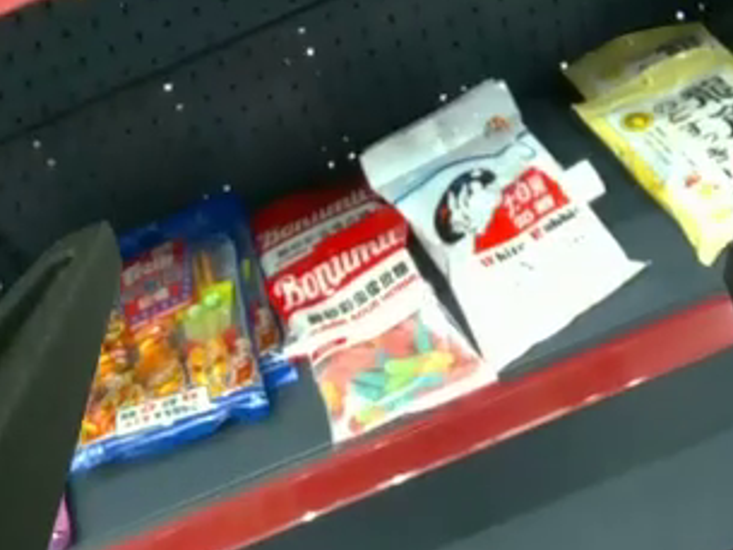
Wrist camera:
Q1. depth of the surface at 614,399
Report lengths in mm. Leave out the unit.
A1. 938

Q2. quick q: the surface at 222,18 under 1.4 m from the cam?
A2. yes

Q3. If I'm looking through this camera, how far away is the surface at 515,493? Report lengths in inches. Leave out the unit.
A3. 35.4

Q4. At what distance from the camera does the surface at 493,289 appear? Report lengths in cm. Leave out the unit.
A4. 57.4

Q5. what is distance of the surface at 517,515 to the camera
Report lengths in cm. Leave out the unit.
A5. 88.2

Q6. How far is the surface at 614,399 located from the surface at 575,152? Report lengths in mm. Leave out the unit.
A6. 391

